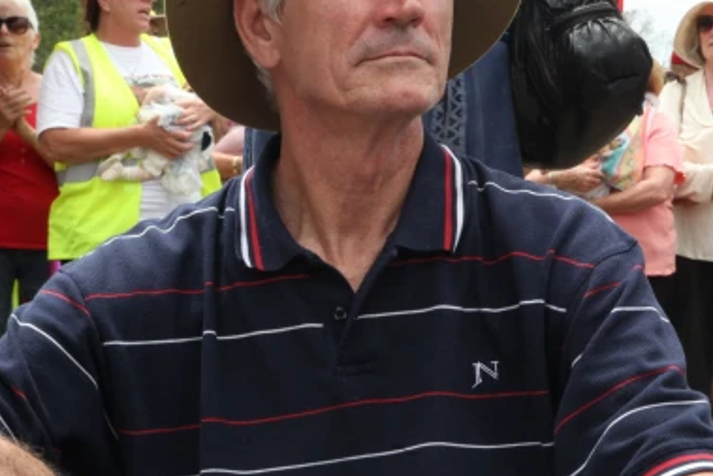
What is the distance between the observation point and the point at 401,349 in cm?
276

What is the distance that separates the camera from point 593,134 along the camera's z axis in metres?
3.88

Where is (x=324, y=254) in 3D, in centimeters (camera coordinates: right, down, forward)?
(-5, 3, 291)

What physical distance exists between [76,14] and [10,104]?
18.7 m

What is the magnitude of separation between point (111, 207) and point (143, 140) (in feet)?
1.09

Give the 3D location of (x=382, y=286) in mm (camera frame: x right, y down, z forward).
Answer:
(40, 75, 2808)

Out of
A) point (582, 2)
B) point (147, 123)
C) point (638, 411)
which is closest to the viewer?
point (638, 411)

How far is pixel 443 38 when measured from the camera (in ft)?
9.86

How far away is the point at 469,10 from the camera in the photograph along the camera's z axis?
333 cm

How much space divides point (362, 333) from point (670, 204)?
5.97 m

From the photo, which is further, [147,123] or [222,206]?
[147,123]

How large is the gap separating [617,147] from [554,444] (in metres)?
5.59

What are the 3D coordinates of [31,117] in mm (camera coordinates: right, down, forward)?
(-1518, -562, 8684)

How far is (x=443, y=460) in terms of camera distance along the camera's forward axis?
8.93 feet

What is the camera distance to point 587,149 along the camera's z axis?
13.0 ft

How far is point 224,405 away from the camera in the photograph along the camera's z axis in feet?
9.11

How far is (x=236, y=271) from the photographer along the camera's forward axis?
286 centimetres

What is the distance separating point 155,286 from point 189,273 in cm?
6

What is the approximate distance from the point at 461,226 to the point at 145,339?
0.52 meters

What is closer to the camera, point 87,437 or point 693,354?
point 87,437

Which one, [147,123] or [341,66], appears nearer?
[341,66]

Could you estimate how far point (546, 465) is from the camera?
2.78m

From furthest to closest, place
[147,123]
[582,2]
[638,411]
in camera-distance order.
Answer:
[147,123] → [582,2] → [638,411]
